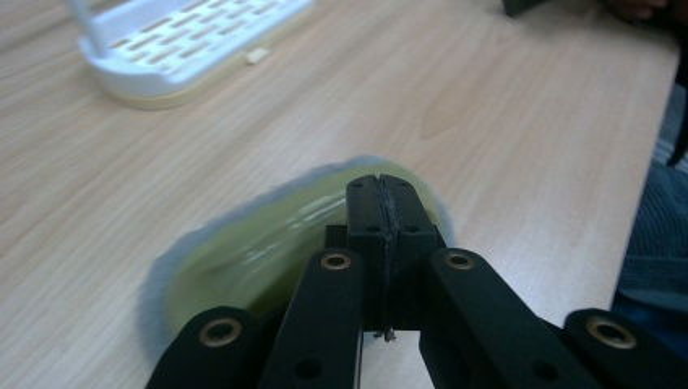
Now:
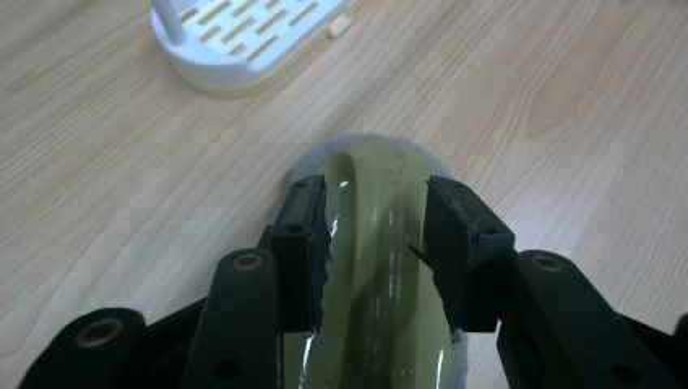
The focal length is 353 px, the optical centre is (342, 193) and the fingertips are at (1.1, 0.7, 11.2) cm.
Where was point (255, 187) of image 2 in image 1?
[167, 180]
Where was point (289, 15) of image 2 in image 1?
[211, 44]
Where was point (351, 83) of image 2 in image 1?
[265, 98]
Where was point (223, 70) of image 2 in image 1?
[142, 79]
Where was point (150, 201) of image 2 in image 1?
[61, 194]
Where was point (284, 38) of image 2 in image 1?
[203, 59]
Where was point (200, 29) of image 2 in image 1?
[129, 53]
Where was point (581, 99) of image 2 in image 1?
[467, 110]
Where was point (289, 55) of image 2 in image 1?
[208, 74]
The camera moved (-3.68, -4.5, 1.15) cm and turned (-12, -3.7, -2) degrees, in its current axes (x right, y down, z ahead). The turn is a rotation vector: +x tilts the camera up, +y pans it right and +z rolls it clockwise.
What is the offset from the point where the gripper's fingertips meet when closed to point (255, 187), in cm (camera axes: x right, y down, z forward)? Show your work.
Same point in image 1: (167, 180)
Lens distortion: small
Corrected for the turn = (167, 180) rotated by (12, 3.7, 2) degrees = (191, 100)
Shift in y = 100 - 187 = -87 px
Pixels from centre = 100 - 193 = -93 px
Depth = (focal length * move down - pixels from centre * move ahead) / shift = (353 * (-4.5) - (-93) * 1.15) / (-87) = (-1588.5 - (-106.95)) / (-87) = -1481.55 / (-87) = 17.0 cm
Right of the camera = (x - centre x) * depth / focal length = (255 - 342) * 17.0 / 353 = -4.2 cm
Down from the camera = (y - centre y) * depth / focal length = (187 - 193) * 17.0 / 353 = -0.3 cm
Offset = (right, down, depth) - fingertips = (-4.2, -0.3, 17.0) - (1.1, 0.7, 11.2) = (-5.3, -1.0, 5.8) cm
Would closing now pinch that exact spot? no
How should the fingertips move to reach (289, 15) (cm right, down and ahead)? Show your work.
Same point in image 1: (211, 44)
Lens distortion: small
Corrected for the turn = (211, 44) rotated by (12, 3.7, 2) degrees = (229, -53)
Shift in y = -53 - 15 = -68 px
Pixels from centre = -53 - 193 = -246 px
Depth = (focal length * move down - pixels from centre * move ahead) / shift = (353 * (-4.5) - (-246) * 1.15) / (-68) = (-1588.5 - (-282.9)) / (-68) = -1305.6 / (-68) = 19.2 cm
Right of the camera ≈ -2.9 cm
Down from the camera ≈ -9.8 cm
Offset = (right, down, depth) - fingertips = (-2.9, -9.8, 19.2) - (1.1, 0.7, 11.2) = (-4.0, -10.5, 8.0) cm
Would closing now pinch that exact spot? no
